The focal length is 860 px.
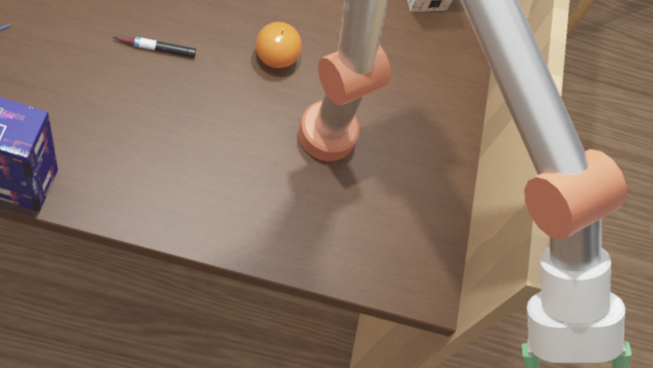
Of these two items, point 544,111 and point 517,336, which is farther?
point 517,336

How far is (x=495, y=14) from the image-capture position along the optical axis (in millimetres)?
751

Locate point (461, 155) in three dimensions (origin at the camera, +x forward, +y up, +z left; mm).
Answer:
(1229, 41, -193)

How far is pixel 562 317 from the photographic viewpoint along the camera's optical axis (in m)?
0.822

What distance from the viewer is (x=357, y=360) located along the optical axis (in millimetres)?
1726

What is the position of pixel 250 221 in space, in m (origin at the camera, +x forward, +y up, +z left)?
(1.120, -0.049, 0.099)

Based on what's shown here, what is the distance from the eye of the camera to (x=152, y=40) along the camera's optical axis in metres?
1.189

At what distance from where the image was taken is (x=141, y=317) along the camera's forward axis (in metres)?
1.742

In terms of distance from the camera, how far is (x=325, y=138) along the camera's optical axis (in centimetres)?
115.5

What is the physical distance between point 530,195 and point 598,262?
0.094m

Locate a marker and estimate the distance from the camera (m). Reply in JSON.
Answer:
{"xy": [159, 46], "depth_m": 1.188}

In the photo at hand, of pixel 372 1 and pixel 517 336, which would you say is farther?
pixel 517 336

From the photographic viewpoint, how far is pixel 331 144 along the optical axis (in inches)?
45.37

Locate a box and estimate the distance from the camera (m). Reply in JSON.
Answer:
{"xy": [5, 149], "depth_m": 0.929}

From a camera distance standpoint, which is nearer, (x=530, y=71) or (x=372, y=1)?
(x=530, y=71)

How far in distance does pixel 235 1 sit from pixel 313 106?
22.0 cm

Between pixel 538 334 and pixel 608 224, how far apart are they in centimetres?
130.7

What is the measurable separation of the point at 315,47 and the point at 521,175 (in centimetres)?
38.8

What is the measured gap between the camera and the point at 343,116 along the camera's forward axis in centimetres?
109.8
